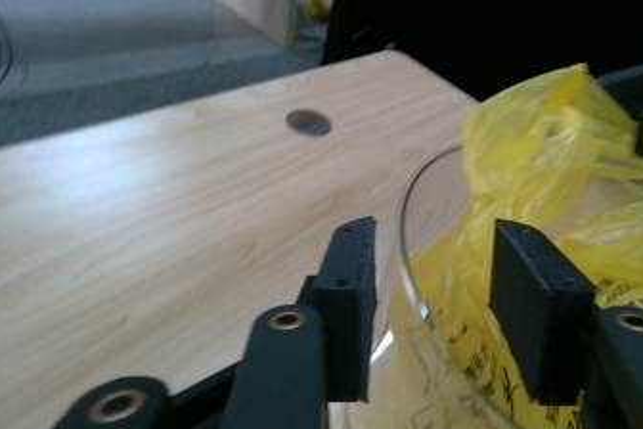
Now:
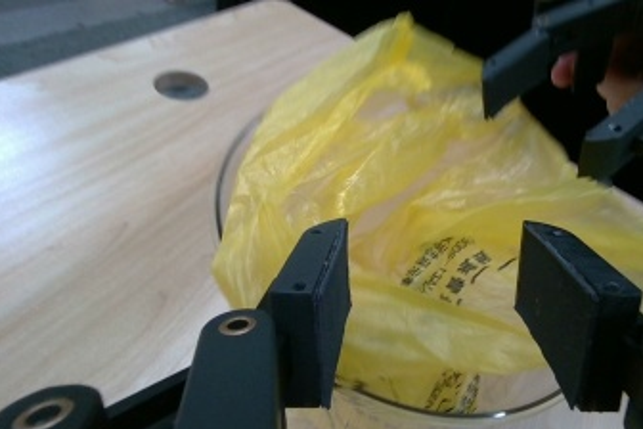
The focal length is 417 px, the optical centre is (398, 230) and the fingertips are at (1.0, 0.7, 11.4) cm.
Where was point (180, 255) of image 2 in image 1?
[300, 280]
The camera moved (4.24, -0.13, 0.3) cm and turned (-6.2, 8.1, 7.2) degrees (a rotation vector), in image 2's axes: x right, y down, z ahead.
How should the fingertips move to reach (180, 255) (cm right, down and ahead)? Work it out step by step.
Same point in image 1: (300, 280)
Lens distortion: small
With the camera's turn undone = (300, 280) rotated by (6.2, -8.1, -7.2) degrees = (241, 252)
Parallax in x = 241 - 180 = 61 px
Pixels from centre = 241 - 398 = -157 px
Depth = (focal length * move right - pixels from centre * move ahead) / parallax = (417 * 4.24 - (-157) * 0.3) / 61 = (1768.08 - (-47.1)) / 61 = 1815.18 / 61 = 29.8 cm
Right of the camera = (x - centre x) * depth / focal length = (180 - 398) * 29.8 / 417 = -15.6 cm
Down from the camera = (y - centre y) * depth / focal length = (255 - 230) * 29.8 / 417 = 1.8 cm
Offset = (right, down, depth) - fingertips = (-15.6, 1.8, 29.8) - (1.0, 0.7, 11.4) = (-16.6, 1.1, 18.4) cm
Would the fingertips close on that exact spot? no
